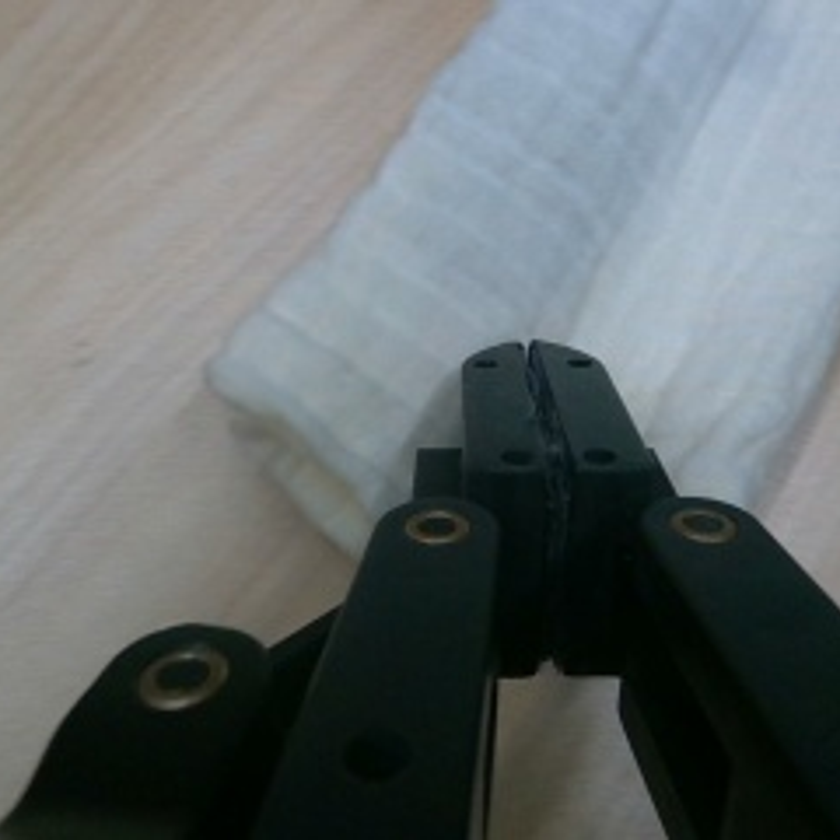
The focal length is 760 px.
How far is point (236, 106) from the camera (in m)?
0.129
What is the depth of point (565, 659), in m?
0.083
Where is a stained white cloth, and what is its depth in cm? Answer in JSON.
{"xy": [628, 201], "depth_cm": 12.9}
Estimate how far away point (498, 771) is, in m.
0.103
